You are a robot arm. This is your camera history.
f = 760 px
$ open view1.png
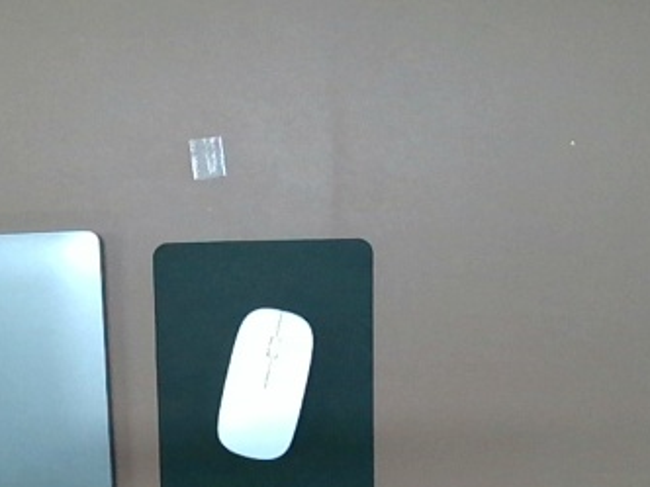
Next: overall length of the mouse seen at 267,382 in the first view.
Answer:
About 11.2 centimeters.
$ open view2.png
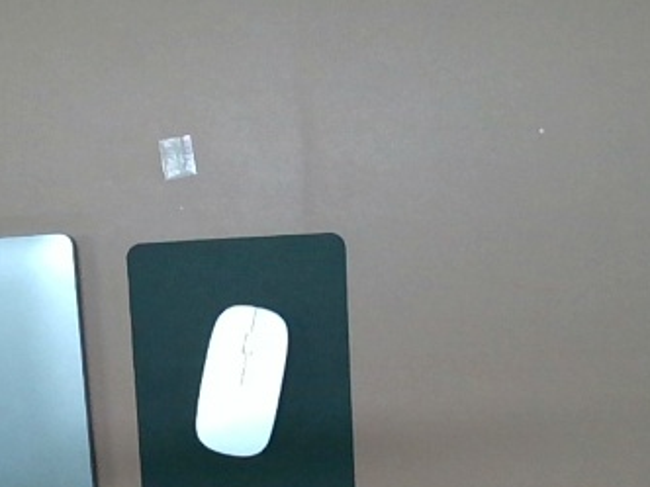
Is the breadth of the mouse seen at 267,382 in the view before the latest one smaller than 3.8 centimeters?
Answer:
No.
